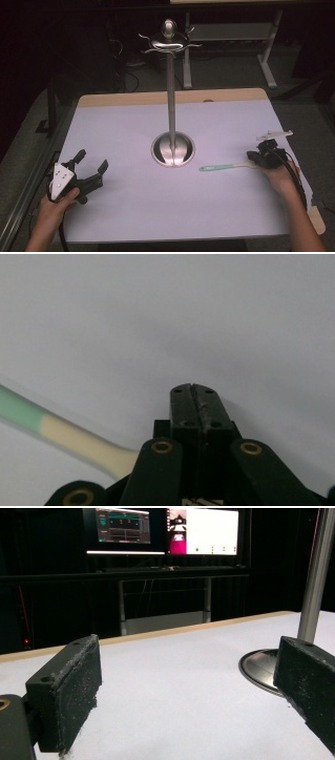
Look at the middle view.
nearer the camera, the spot at column 32, row 470 or the utensil at column 3, row 403: The spot at column 32, row 470.
farther from viewpoint the spot at column 65, row 381 vs the spot at column 68, row 467: The spot at column 65, row 381.
the spot at column 99, row 441-the spot at column 30, row 339 closer to camera: The spot at column 99, row 441.
the spot at column 7, row 378 distance from lens: 0.13 meters.
